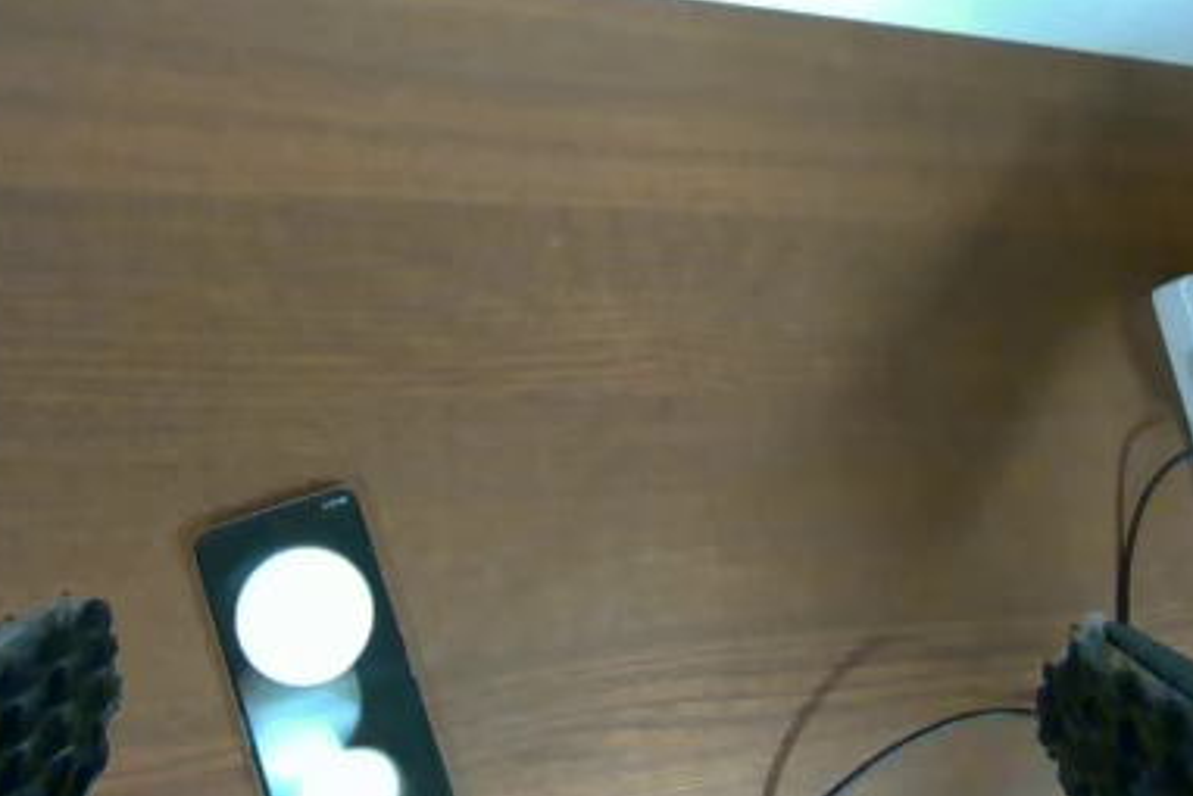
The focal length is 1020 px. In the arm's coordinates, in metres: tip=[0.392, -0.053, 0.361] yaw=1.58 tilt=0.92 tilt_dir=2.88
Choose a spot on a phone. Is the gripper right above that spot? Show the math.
Phone: pixel (313, 653)
Spot straight below the gripper: (295, 729)
Offset right in the image ≈ 0.004 m
Offset up in the image ≈ 0.029 m
Image right, in the arm's axes = (cos(yaw), sin(yaw)) = (cos(1.58), sin(1.58)) = (-0.009, 1.000)
Image up, in the arm's axes = (-sin(yaw), cos(yaw)) = (-1.000, -0.009)
Move = offset right × image right + offset up × image up = 0.004 × (-0.009, 1.000) + 0.029 × (-1.000, -0.009) = (-0.029, 0.004) m
New position = tip + move = (0.392, -0.053) + (-0.029, 0.004) = (0.363, -0.049) m
Distance to move = √((-0.029)² + 0.004²) = 0.029 m
Lined up (within 0.02 m)? 0.029 ≥ 0.02, so no
